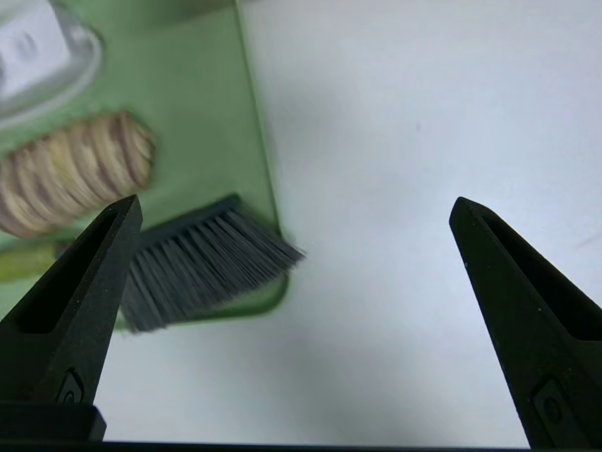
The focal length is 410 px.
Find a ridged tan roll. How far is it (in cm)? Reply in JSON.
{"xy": [81, 168], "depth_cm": 28.9}
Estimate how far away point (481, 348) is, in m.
0.293
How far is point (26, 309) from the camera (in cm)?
7.8
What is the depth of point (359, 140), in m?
0.285
